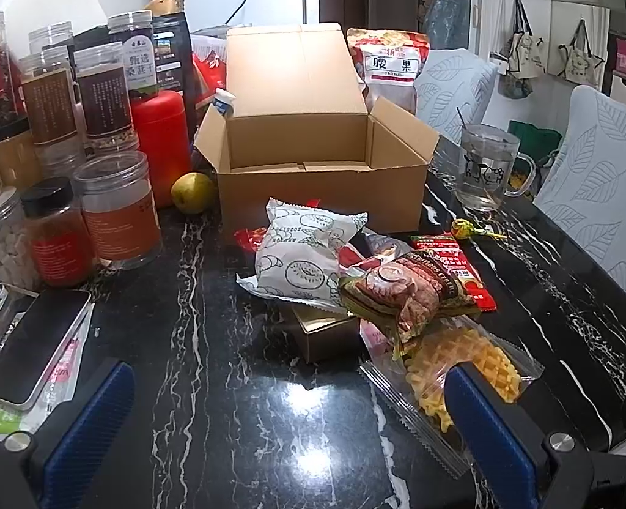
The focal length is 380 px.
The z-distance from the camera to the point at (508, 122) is 210.4 cm.
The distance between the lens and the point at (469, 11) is 174.6 cm.
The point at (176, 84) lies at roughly 52.2 cm from the camera.
